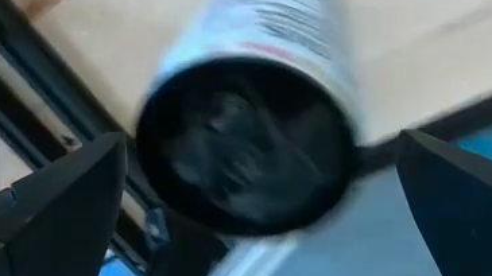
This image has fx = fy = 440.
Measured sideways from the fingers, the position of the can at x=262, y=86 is 0.2 centimetres to the left.
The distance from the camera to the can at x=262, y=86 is 9.7 centimetres.
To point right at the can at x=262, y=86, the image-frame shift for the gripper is up.
